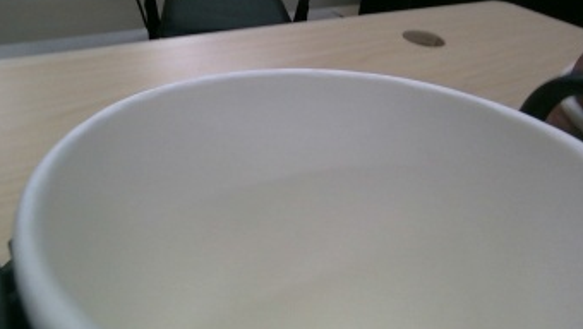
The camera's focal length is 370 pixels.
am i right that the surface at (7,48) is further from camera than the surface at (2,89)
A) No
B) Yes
B

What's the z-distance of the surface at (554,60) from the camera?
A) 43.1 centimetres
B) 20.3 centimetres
A

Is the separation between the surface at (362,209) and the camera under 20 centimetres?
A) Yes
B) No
A

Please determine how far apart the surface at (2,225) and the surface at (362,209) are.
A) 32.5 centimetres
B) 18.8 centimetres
B

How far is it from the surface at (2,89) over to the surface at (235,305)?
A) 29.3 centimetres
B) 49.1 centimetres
A

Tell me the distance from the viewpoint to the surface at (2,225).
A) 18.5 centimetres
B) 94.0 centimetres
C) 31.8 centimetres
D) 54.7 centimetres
A

